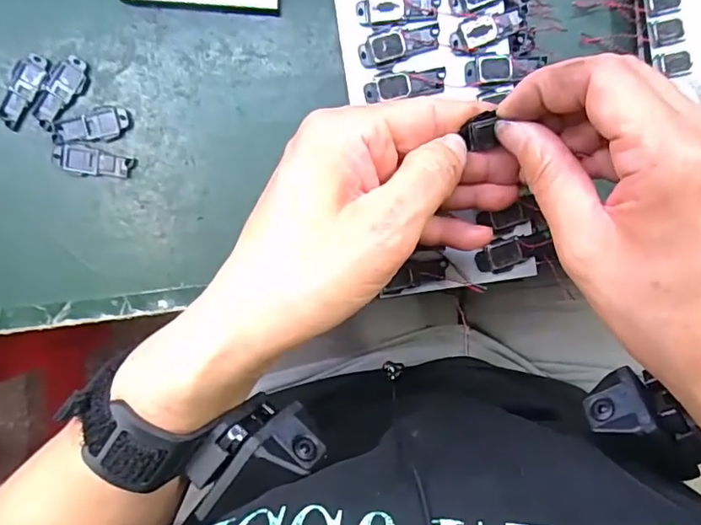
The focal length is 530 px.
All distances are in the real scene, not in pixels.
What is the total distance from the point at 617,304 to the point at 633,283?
0.40 inches

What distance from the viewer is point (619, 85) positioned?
16.8 cm

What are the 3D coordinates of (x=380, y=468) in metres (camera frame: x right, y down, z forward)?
(0.013, 0.084, 0.213)

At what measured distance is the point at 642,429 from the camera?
21.9 cm

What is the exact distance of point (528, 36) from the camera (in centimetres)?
27.2

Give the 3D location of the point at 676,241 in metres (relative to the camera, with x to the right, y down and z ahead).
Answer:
(0.106, -0.007, 0.163)

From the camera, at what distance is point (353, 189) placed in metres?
0.191

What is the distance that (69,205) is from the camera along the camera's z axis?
296mm

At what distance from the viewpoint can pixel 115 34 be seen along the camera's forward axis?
290 millimetres

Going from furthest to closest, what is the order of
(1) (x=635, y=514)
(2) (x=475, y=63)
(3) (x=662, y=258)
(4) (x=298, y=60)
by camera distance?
(4) (x=298, y=60) > (2) (x=475, y=63) > (1) (x=635, y=514) > (3) (x=662, y=258)

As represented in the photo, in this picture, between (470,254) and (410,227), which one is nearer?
(410,227)

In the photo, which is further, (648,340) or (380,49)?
(380,49)

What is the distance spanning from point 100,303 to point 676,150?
28.1cm

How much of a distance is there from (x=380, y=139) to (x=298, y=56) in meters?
0.119

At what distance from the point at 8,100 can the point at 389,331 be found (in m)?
0.282

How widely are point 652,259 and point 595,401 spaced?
0.315ft

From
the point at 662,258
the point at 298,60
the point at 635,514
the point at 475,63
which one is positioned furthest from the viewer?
the point at 298,60

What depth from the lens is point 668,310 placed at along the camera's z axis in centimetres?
17.2

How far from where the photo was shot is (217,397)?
0.203 meters

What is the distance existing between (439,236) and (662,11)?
16.9 centimetres

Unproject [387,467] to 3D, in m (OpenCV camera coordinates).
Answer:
(0.016, 0.084, 0.215)

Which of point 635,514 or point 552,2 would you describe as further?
point 552,2

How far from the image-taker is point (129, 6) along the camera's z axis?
11.30 inches
